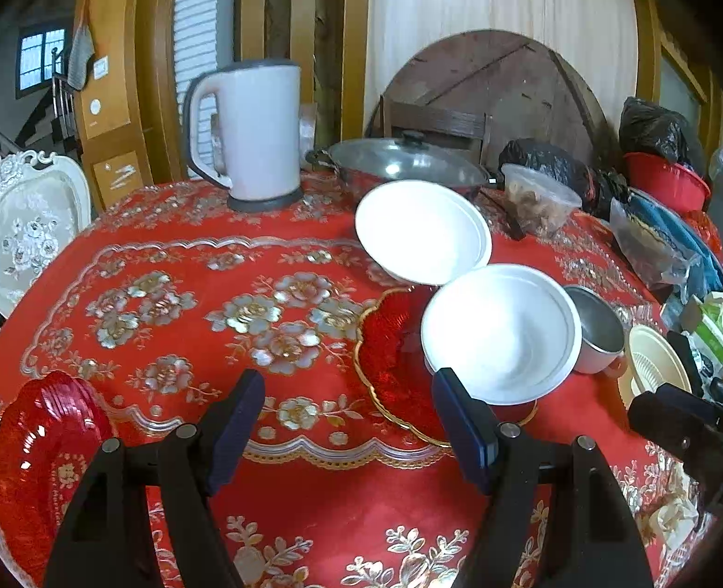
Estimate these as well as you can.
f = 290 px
**Question:** Let me check the distance from the spot at (269,93) to the spot at (358,259). Answer in meters. Format: JSON
**Answer:** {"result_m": 0.273}

**Question:** Looking at this photo, would you say the spot at (109,376) is nearer to the camera than the spot at (269,93)? Format: JSON
**Answer:** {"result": true}

**Question:** Can you tell how far the spot at (129,133) is from the camera? Answer in meters. Format: JSON
**Answer:** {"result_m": 0.679}

**Question:** Find the distance between the spot at (419,226) and the camera. Answer in meters. Format: JSON
**Answer:** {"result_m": 0.322}

**Question:** What is the direct line distance between the spot at (419,226) and the spot at (129,133)? Answer in meters. Format: JSON
**Answer:** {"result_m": 1.126}

